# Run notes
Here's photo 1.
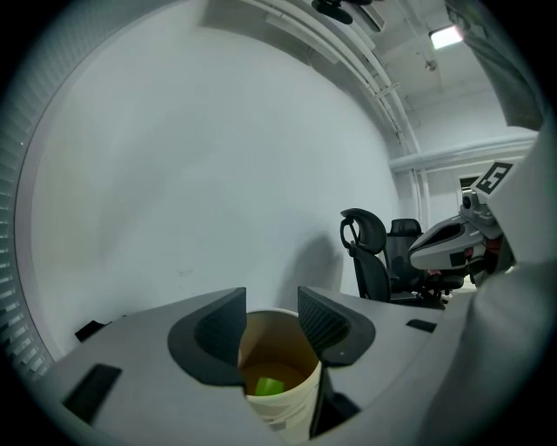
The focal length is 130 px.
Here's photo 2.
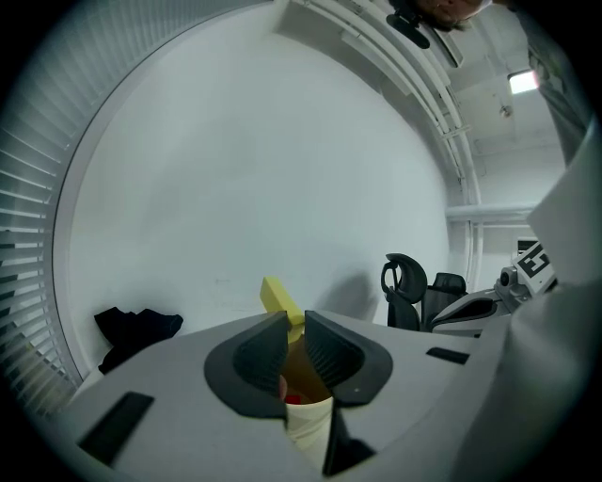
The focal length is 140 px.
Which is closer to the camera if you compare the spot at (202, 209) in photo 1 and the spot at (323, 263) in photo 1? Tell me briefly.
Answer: The spot at (202, 209) in photo 1 is nearer.
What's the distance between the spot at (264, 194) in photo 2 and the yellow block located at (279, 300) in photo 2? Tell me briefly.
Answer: Roughly 43.3 cm in a straight line.
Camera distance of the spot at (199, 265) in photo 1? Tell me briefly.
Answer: I'd estimate 39.2 cm.
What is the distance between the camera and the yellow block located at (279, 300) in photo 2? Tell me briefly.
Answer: Looks like 12.4 cm.
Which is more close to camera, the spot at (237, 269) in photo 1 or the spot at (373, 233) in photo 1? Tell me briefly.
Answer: The spot at (373, 233) in photo 1 is nearer the lens.
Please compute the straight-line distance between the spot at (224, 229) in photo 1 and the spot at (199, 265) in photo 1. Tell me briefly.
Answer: I'd say 14.8 cm.
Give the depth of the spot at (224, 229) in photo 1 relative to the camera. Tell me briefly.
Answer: Around 44.1 cm.
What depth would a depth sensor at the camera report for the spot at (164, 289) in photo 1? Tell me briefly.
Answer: The camera is 32.1 cm from the spot at (164, 289) in photo 1.
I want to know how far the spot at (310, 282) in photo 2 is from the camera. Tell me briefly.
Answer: Roughly 56.6 cm from the viewpoint.
